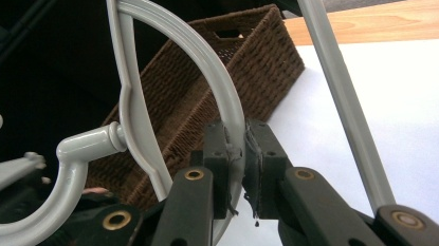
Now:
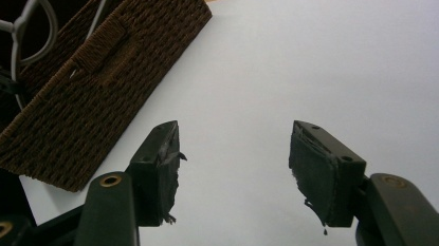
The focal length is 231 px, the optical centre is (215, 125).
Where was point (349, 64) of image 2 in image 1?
out of view
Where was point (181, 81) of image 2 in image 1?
hidden
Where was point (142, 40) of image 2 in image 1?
hidden
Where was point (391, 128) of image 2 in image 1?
out of view
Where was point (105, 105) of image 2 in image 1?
hidden
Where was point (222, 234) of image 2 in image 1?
out of view
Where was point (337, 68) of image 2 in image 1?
out of view
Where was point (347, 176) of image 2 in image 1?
on the gripper
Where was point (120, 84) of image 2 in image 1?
hidden
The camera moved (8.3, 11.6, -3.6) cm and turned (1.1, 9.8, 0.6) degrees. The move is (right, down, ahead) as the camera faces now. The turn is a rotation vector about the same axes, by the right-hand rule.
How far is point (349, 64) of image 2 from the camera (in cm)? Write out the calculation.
In image 1: out of view, so can't triangulate
Depth by eye ≈ 21.4 cm
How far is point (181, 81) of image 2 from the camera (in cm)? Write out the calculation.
In image 1: hidden, so can't triangulate
Depth by eye ≈ 35.3 cm
